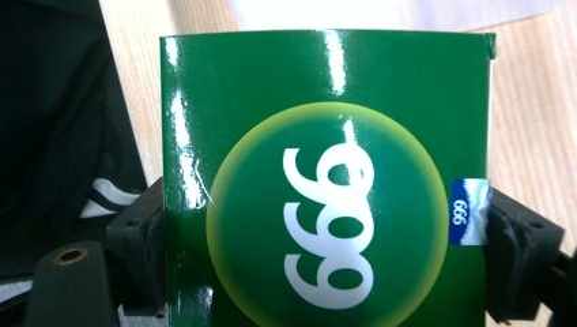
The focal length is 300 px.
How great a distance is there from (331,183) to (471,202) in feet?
0.112

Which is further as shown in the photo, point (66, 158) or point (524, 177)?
point (66, 158)

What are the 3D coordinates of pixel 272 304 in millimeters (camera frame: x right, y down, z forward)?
(-4, 34, 71)

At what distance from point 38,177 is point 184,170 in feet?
0.762

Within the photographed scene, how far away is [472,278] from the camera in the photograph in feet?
0.236

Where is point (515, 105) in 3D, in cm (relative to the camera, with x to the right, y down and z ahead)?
(11.7, -3.0, 15.1)

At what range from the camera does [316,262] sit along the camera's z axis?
0.226 ft

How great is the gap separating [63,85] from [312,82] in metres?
0.208

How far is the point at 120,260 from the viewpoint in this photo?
0.066 m

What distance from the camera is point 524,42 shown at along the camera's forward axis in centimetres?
15.0

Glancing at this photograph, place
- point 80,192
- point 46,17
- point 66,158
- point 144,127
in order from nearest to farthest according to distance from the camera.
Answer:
point 144,127, point 46,17, point 66,158, point 80,192

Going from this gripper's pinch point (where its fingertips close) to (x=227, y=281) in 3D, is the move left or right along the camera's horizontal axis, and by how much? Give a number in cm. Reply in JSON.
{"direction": "left", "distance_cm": 2.3}

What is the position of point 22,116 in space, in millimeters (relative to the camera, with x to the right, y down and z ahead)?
(-167, -29, 185)

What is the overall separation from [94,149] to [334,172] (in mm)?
238

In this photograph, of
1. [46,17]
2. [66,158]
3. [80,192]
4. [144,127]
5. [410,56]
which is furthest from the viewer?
[80,192]

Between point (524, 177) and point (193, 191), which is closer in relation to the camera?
point (193, 191)

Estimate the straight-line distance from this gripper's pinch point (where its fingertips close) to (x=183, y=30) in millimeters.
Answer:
101

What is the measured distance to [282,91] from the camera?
0.217 ft

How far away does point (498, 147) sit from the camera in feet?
0.497

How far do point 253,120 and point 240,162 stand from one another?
0.033ft

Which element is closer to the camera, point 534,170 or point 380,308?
point 380,308

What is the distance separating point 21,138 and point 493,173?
0.284m

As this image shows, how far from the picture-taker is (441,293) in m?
0.071

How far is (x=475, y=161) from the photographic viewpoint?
2.71 inches

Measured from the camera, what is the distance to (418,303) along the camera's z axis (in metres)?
0.071

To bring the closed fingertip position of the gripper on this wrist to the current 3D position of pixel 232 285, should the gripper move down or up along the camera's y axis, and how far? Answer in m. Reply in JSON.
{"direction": "down", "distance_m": 0.023}

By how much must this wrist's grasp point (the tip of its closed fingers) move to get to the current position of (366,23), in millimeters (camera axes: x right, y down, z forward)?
(31, -77, 36)
